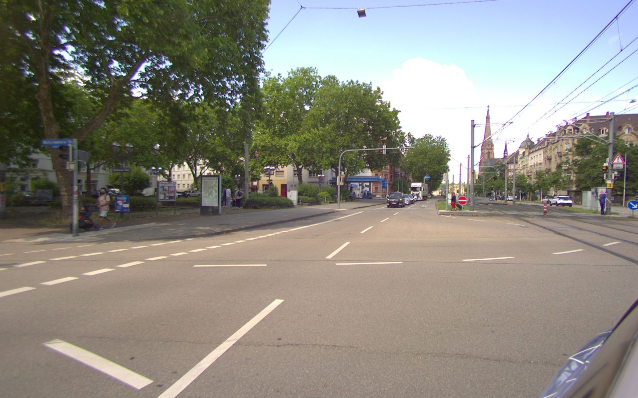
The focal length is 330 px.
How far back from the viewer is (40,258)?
7465 mm

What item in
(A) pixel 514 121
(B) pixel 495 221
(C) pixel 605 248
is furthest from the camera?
(A) pixel 514 121

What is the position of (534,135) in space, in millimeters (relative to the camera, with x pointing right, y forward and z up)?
(17258, 25907, 4497)

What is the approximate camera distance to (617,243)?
997cm

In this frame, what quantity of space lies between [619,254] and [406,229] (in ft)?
22.7

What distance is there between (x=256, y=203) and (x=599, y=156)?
6190 cm

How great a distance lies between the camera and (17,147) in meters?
25.1

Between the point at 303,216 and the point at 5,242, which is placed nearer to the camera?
the point at 5,242

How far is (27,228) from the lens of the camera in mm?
13941

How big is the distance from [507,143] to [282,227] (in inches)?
890

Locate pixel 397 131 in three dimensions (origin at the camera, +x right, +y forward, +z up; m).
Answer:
(13.65, 54.28, 10.05)

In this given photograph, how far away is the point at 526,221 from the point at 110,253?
755 inches

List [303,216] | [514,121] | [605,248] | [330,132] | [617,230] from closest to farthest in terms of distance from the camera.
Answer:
[605,248] < [617,230] < [303,216] < [514,121] < [330,132]

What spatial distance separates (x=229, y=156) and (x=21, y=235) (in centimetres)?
4786

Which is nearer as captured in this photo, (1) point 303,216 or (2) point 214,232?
(2) point 214,232

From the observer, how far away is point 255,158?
57.9 m

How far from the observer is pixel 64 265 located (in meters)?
6.78

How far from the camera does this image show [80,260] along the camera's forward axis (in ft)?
24.0

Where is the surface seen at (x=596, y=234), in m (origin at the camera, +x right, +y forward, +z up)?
(10.41, 12.16, -1.40)

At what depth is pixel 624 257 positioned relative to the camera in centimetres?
780

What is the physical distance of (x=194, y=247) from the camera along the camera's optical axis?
30.8 ft

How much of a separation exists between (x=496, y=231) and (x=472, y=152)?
16.5 m

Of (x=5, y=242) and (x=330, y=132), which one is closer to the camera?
(x=5, y=242)
